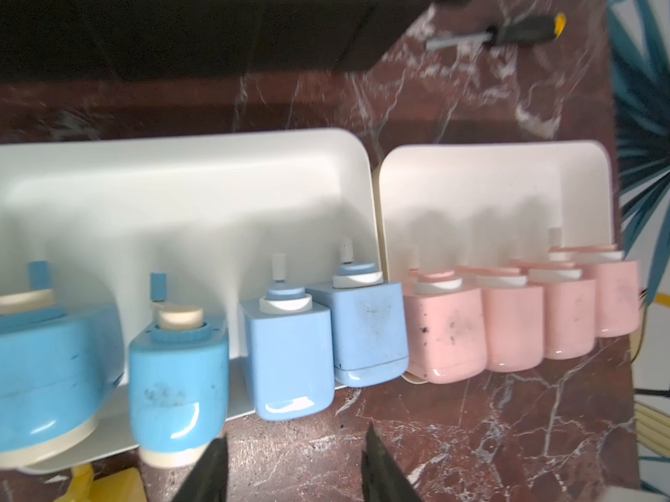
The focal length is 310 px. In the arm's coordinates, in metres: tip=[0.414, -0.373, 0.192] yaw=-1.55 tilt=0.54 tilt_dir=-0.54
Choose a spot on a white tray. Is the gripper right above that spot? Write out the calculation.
White tray: at (186, 208)
Going straight down, the gripper lands at: (244, 359)
Gap right in the image ≈ -0.035 m
Gap up in the image ≈ 0.098 m
Image right, in the arm's axes = (cos(yaw), sin(yaw)) = (cos(-1.55), sin(-1.55)) = (0.021, -1.000)
Image up, in the arm's axes = (-sin(yaw), cos(yaw)) = (1.000, 0.021)
Move = gap right * image right + gap up * image up = -0.035 * (0.021, -1.000) + 0.098 * (1.000, 0.021) = (0.097, 0.037) m
Goal = tip + move = (0.414, -0.373) + (0.097, 0.037) = (0.511, -0.336) m
Distance to move = sqrt(0.097^2 + 0.037^2) = 0.104 m
Lined up (within 0.02 m)? 0.104 >= 0.02, so no
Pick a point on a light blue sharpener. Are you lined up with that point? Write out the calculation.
Light blue sharpener: at (38, 368)
Going straight down, the gripper lands at: (244, 359)
Gap right in the image ≈ -0.102 m
Gap up in the image ≈ 0.006 m (as if seen from straight overhead; perspective puts the point's pixel below the landing spot)
Image right, in the arm's axes = (cos(yaw), sin(yaw)) = (cos(-1.55), sin(-1.55)) = (0.021, -1.000)
Image up, in the arm's axes = (-sin(yaw), cos(yaw)) = (1.000, 0.021)
Move = gap right * image right + gap up * image up = -0.102 * (0.021, -1.000) + 0.006 * (1.000, 0.021) = (0.004, 0.102) m
Goal = tip + move = (0.414, -0.373) + (0.004, 0.102) = (0.418, -0.271) m
Distance to move = sqrt(0.004^2 + 0.102^2) = 0.102 m
Lined up (within 0.02 m)? 0.102 >= 0.02, so no
